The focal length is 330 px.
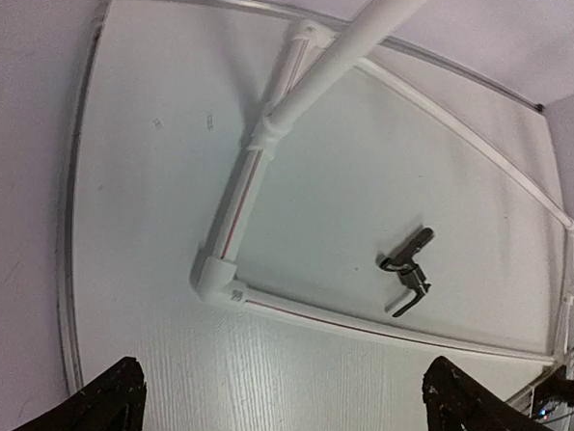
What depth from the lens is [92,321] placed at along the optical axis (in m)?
0.296

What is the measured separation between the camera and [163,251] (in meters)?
0.337

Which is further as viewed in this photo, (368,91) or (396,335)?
(368,91)

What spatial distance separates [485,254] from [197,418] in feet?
1.765

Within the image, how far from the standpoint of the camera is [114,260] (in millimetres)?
315

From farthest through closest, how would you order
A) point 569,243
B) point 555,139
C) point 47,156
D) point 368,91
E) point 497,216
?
1. point 555,139
2. point 569,243
3. point 497,216
4. point 368,91
5. point 47,156

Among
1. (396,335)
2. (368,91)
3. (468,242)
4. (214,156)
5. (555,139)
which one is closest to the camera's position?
(214,156)

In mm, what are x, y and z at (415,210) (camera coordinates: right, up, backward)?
(194, 7, -472)

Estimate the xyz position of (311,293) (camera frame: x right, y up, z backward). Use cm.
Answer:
(2.9, -9.5, -39.0)

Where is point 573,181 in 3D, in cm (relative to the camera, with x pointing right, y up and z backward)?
(83.5, 9.5, -70.0)

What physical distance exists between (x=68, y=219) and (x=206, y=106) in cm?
21.0

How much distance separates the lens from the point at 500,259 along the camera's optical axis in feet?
1.785

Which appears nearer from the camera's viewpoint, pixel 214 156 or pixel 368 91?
pixel 214 156

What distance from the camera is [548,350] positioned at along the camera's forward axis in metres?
0.602

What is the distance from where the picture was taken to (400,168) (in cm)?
47.4

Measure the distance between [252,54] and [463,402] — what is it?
44.6cm

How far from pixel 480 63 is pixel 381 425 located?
75.5cm

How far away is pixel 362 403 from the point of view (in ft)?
1.296

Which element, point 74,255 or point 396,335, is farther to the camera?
point 396,335

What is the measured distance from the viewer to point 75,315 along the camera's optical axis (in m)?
0.292

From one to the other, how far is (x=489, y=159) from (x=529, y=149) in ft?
0.743

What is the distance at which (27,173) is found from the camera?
259 mm

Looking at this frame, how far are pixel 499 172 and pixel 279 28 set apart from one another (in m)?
0.513
